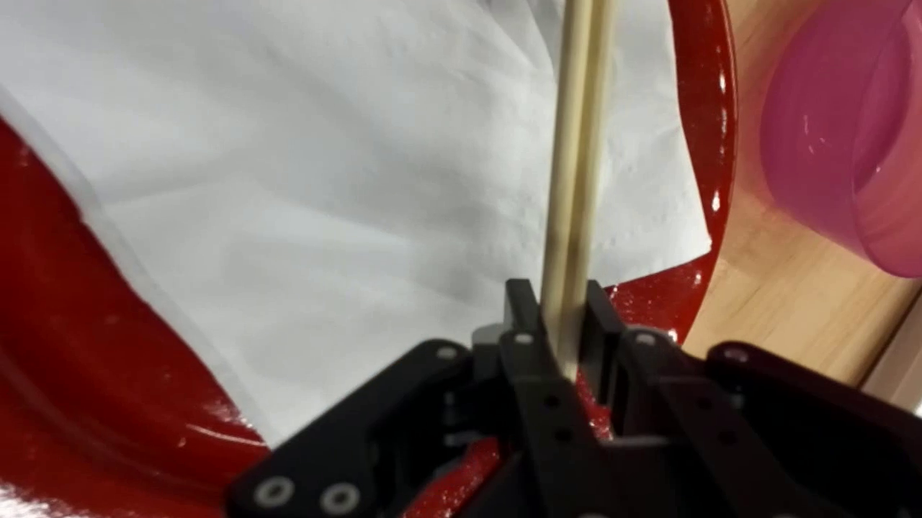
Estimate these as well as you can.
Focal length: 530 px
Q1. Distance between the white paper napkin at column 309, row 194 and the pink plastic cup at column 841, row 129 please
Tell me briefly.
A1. Around 6.5 in.

